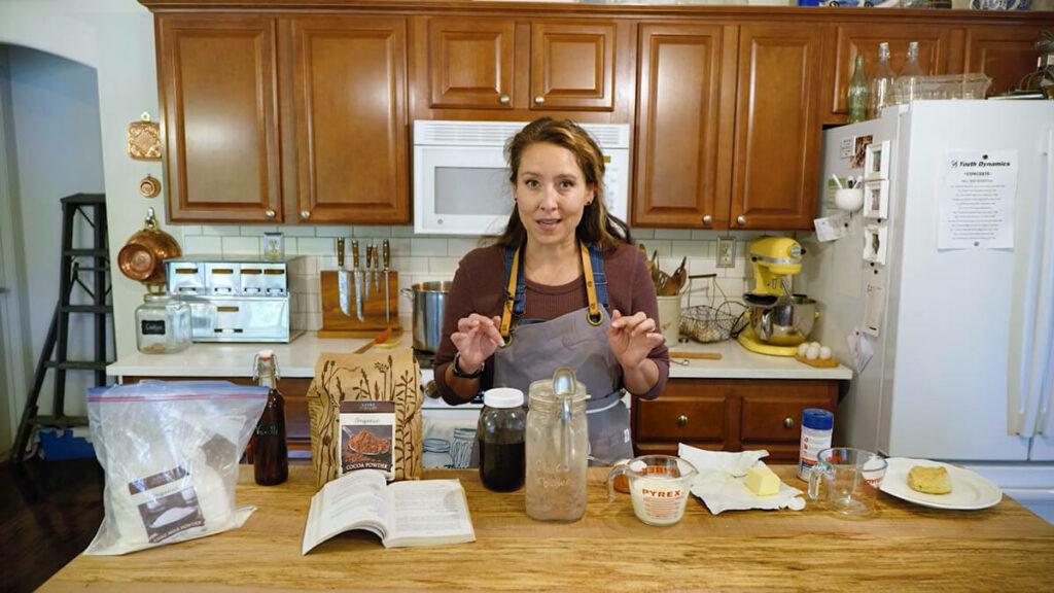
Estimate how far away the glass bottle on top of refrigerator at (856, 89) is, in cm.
267.8
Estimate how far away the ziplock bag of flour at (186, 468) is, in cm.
111.0
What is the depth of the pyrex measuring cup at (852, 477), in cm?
123.9
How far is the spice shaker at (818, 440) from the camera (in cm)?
133.1
